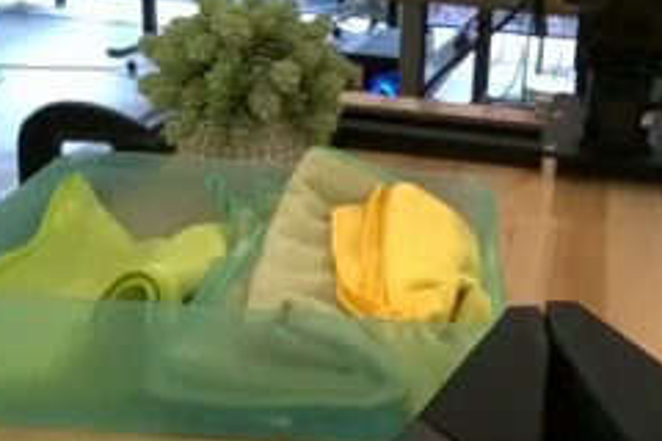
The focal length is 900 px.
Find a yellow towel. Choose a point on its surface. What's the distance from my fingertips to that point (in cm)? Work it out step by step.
Where the fingertips would meet: pixel (537, 344), depth ≈ 11.0 cm
Yellow towel: pixel (406, 257), depth ≈ 42.7 cm
Ahead = object depth - fingertip depth = 42.7 - 11.0 = 31.7 cm
Right of the fingertips ≈ -3.3 cm
Down from the fingertips ≈ 1.4 cm
Straight-line distance = sqrt(ahead^2 + right^2 + down^2) = sqrt(31.7^2 + (-3.3)^2 + 1.4^2) = 31.9 cm
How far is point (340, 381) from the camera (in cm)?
36.7
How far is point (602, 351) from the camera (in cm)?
9.0
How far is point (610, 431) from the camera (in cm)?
7.5
